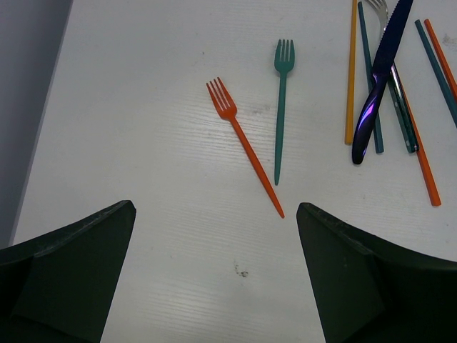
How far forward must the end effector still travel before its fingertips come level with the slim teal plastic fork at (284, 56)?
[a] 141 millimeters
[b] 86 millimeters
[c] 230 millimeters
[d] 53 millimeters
[c]
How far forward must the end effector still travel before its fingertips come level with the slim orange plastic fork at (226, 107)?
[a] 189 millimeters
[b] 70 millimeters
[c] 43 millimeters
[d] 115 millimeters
[a]
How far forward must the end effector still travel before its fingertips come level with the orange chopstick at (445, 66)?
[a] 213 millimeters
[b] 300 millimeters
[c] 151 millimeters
[a]
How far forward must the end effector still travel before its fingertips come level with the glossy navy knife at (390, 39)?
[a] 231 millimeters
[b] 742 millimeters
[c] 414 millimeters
[a]
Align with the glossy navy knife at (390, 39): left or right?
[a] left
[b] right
[b]
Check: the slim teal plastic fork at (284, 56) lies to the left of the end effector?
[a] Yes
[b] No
[b]
